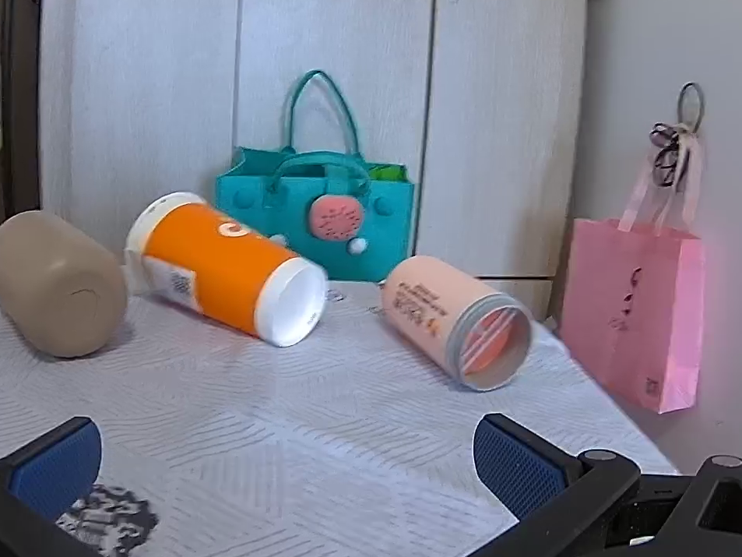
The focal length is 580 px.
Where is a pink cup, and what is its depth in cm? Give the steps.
Pixel: (458, 320)
Endpoints: (427, 357), (484, 283)
Size in the image = √((484 - 427)² + (357 - 283)²) = 93 px
Real size ≈ 5.9 cm
Distance = focal length × real size / size in the image = 580 × 5.9 / 93 = 36.8 cm
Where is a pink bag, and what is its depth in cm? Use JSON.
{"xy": [637, 308], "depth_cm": 79.7}
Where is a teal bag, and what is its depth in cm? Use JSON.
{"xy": [318, 223], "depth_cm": 83.8}
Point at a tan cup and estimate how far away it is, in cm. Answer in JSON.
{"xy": [57, 285], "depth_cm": 32.2}
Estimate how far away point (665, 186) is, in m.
0.777
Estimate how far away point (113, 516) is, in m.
0.223
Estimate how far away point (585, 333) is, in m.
0.939
